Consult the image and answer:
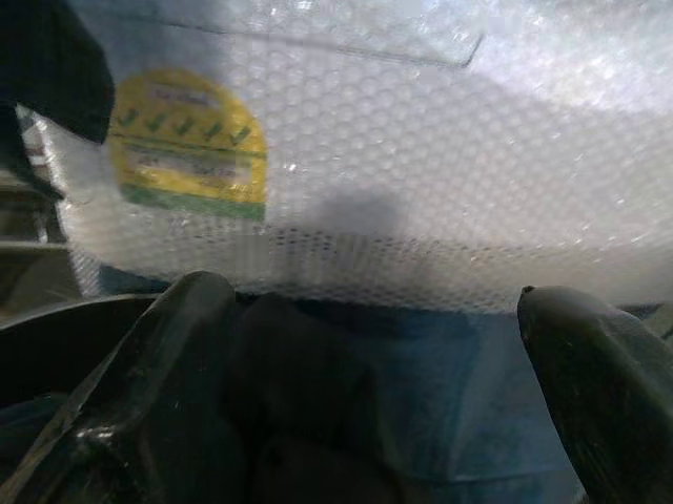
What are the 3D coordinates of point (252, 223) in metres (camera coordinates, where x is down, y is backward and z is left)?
(-0.016, -0.238, 0.049)

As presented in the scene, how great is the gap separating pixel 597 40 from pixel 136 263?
0.274 meters

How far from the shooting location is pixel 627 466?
62mm

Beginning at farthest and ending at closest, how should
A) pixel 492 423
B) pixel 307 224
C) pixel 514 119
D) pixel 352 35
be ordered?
pixel 492 423, pixel 307 224, pixel 514 119, pixel 352 35

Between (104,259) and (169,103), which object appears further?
(104,259)

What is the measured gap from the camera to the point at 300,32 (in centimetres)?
17.3

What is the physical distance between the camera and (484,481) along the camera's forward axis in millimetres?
426

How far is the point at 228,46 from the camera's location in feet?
0.576

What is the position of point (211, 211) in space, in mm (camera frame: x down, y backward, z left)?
(-22, -232, 70)

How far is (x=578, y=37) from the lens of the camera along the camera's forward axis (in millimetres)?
188

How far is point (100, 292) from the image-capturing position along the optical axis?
0.295 m

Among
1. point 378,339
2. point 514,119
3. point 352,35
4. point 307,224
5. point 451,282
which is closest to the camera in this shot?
point 352,35

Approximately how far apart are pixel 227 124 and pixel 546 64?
14.9 centimetres

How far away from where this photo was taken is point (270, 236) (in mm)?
245

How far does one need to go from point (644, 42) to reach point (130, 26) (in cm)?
22.5

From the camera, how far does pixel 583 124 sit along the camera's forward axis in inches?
8.30

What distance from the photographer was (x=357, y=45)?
0.178 meters

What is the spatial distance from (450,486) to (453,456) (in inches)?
1.69

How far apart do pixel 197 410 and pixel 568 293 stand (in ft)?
0.251

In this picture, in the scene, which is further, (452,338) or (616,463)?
(452,338)

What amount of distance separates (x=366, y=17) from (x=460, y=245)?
0.138 meters

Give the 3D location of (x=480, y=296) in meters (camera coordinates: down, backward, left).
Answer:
(0.031, -0.289, -0.095)

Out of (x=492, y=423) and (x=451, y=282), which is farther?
(x=492, y=423)
